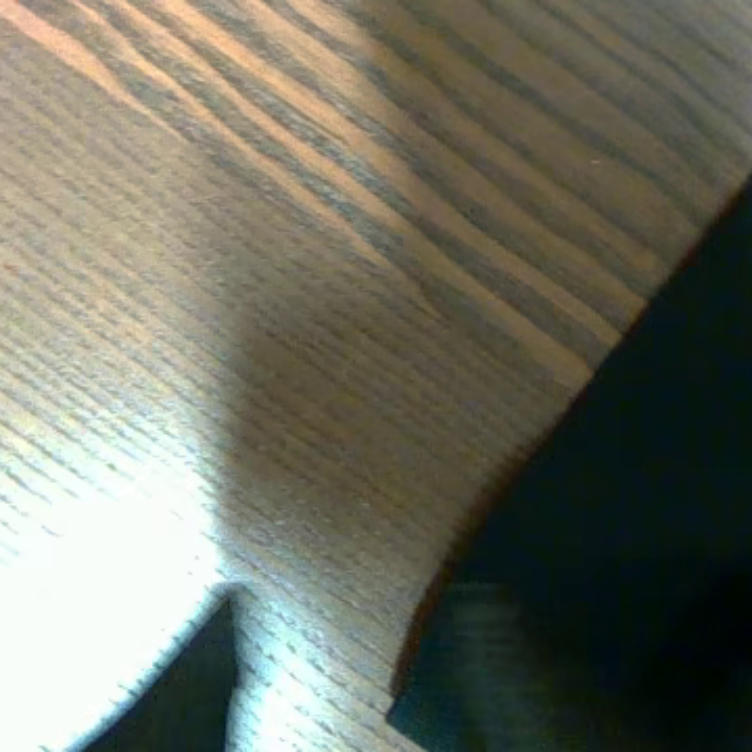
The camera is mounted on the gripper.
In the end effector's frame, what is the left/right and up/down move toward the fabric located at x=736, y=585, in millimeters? Right 89 millimeters, then down 41 millimeters.
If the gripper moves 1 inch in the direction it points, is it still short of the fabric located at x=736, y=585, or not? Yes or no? Yes.
